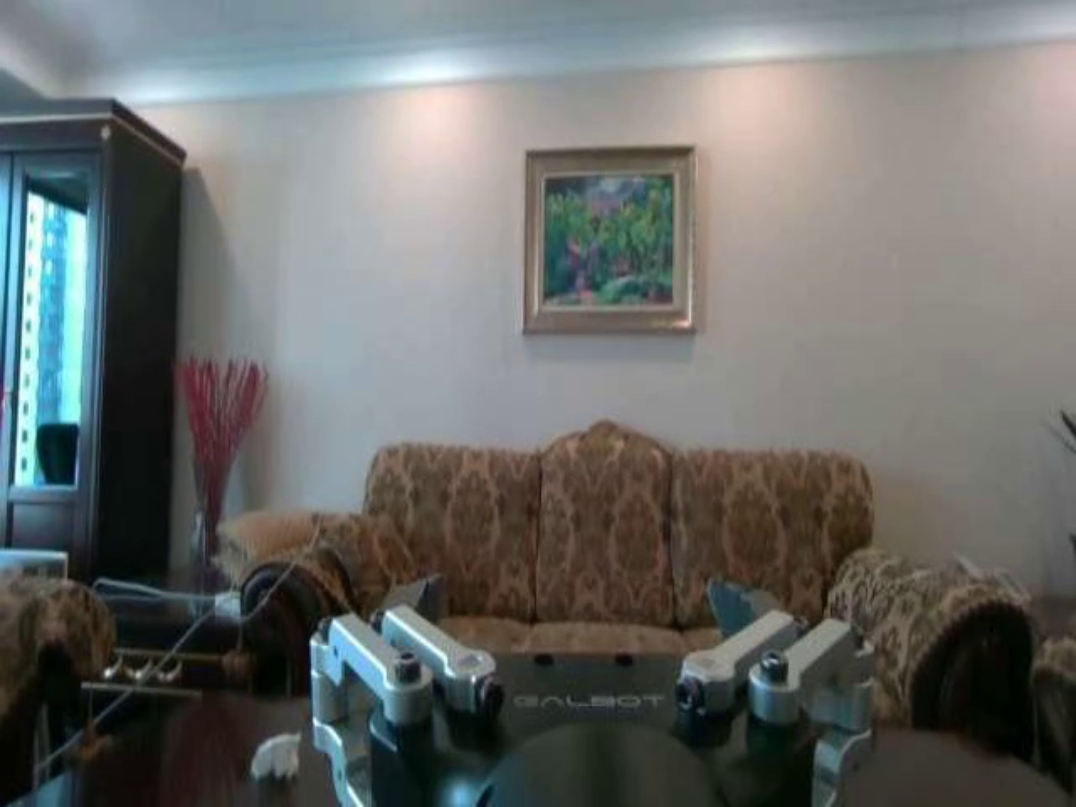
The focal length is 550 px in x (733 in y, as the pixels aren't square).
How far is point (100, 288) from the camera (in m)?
2.315
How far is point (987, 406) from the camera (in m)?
2.250
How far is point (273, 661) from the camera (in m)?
1.663
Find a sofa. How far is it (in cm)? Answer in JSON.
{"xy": [614, 520], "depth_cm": 213.2}
